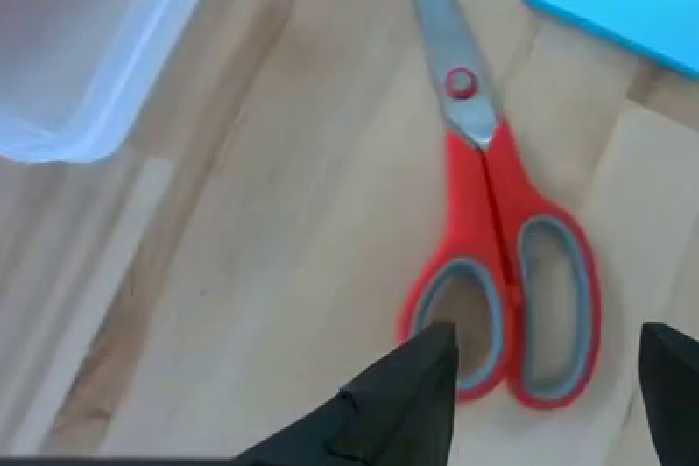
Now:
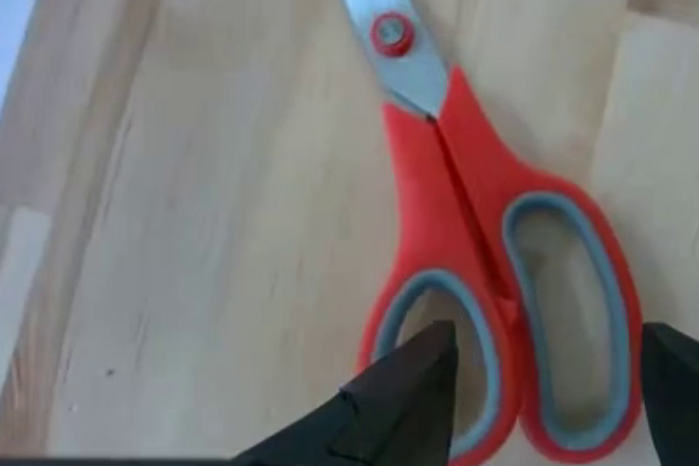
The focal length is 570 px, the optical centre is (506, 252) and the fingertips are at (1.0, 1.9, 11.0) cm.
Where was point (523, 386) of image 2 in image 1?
[513, 351]
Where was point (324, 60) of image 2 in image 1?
[406, 90]
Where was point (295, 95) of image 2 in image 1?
[380, 110]
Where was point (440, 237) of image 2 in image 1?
[473, 234]
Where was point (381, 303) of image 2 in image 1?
[423, 276]
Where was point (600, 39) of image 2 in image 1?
[604, 114]
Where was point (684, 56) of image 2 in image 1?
[659, 138]
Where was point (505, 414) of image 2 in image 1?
[498, 367]
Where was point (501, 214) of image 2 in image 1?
[519, 227]
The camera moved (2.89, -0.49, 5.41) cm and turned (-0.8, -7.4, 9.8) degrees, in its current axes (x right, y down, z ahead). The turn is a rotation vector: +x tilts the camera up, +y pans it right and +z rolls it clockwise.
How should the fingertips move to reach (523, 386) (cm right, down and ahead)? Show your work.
Match in image 1: (513, 351)
Lens distortion: small
Corrected for the turn = (513, 351) rotated by (0.8, 7.4, -9.8) degrees = (603, 335)
Parallax in x = 603 - 523 = 80 px
Pixels from centre = 603 - 506 = 97 px
Depth = (focal length × move right - pixels from centre × move ahead) / parallax = (570 × 2.89 - 97 × 5.41) / 80 = (1647.3 - 524.77) / 80 = 1122.53 / 80 = 14.0 cm
Right of the camera = (x - centre x) × depth / focal length = (523 - 506) × 14.0 / 570 = 0.4 cm
Down from the camera = (y - centre y) × depth / focal length = (386 - 252) × 14.0 / 570 = 3.3 cm
Offset = (right, down, depth) - fingertips = (0.4, 3.3, 14.0) - (1.0, 1.9, 11.0) = (-0.6, 1.4, 3.0) cm
Between the fingers? no
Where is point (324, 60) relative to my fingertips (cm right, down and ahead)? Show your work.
Match in image 1: (406, 90)
Lens distortion: small
Corrected for the turn = (406, 90) rotated by (0.8, 7.4, -9.8) degrees = (454, 97)
Parallax in x = 454 - 324 = 130 px
Pixels from centre = 454 - 506 = -52 px
Depth = (focal length × move right - pixels from centre × move ahead) / parallax = (570 × 2.89 - (-52) × 5.41) / 130 = (1647.3 - (-281.32)) / 130 = 1928.62 / 130 = 14.8 cm
Right of the camera = (x - centre x) × depth / focal length = (324 - 506) × 14.8 / 570 = -4.7 cm
Down from the camera = (y - centre y) × depth / focal length = (60 - 252) × 14.8 / 570 = -5.0 cm
Offset = (right, down, depth) - fingertips = (-4.7, -5.0, 14.8) - (1.0, 1.9, 11.0) = (-5.7, -6.9, 3.8) cm
Between the fingers? no
